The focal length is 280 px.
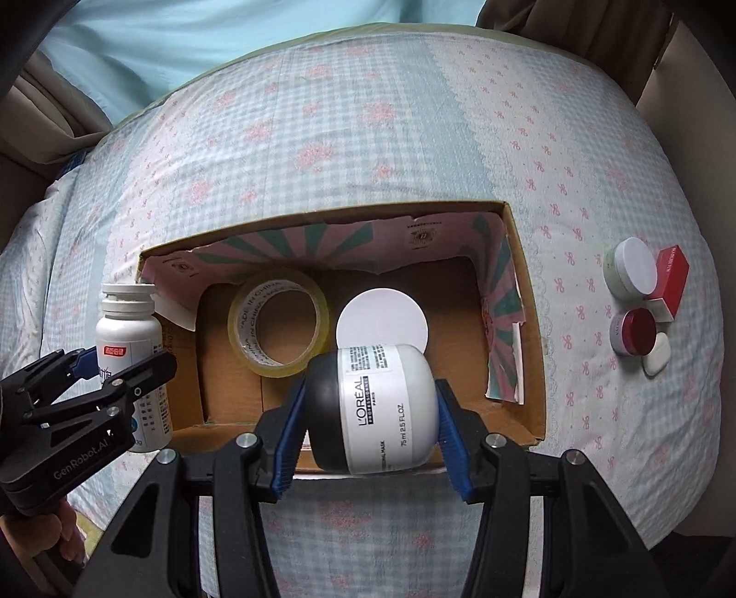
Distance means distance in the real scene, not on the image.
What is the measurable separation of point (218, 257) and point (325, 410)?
0.589 feet

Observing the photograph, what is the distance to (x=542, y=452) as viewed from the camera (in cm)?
21.2

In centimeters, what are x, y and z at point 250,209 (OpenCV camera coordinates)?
(-13.5, -11.8, 28.7)

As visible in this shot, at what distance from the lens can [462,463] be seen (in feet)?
0.234

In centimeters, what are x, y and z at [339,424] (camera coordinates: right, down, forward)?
(-1.0, 3.8, 9.0)

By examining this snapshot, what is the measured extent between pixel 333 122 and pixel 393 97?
0.088 m

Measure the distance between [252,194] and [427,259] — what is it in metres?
0.213

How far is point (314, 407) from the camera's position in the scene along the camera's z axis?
9.5 cm

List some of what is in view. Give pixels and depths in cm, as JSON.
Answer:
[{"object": "cardboard box", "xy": [529, 322], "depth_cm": 15.4}]

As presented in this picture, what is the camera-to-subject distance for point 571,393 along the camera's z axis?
0.218 metres

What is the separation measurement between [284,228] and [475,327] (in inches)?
7.05

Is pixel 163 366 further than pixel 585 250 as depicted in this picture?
No

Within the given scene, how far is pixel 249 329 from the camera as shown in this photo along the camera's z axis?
0.822ft

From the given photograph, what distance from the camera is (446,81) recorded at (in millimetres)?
286

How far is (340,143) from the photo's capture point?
0.935 ft

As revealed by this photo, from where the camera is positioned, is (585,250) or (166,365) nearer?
(166,365)

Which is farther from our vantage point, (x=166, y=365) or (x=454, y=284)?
(x=454, y=284)

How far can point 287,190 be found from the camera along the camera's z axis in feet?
0.934
